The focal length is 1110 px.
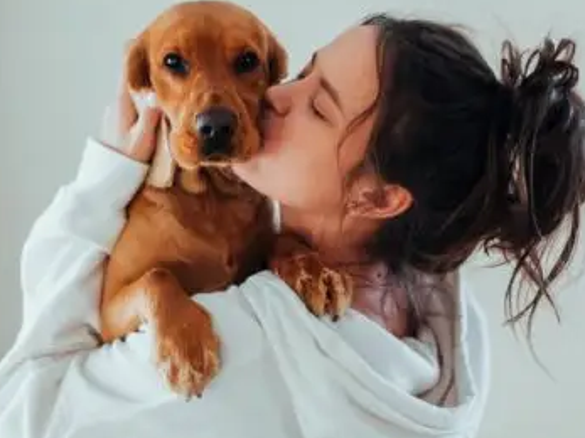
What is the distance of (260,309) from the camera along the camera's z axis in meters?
1.04

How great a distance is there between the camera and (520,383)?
7.49 feet

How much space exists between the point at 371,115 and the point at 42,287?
38cm

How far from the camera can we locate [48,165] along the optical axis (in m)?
2.52

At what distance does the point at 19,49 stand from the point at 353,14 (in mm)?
782

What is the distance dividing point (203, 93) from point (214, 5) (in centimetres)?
13

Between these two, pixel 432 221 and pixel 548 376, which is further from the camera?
pixel 548 376

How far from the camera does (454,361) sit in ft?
3.82

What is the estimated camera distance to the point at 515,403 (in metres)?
2.30

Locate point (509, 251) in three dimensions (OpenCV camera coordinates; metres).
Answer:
(0.22, 0.03, 1.15)

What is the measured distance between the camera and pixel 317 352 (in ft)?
3.36

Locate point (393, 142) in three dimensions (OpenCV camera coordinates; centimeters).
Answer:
(10, -7, 107)

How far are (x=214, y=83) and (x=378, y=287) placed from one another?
0.88 ft

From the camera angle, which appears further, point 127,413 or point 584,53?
point 584,53

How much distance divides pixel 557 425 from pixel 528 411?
0.20 feet

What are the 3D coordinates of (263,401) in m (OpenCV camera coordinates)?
(-0.03, 0.17, 1.01)

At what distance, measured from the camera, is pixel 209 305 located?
105 cm

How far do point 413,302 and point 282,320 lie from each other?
0.21 m

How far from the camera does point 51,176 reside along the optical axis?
2518 millimetres

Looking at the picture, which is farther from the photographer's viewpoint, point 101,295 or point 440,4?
point 440,4

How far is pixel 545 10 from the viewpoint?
7.22ft
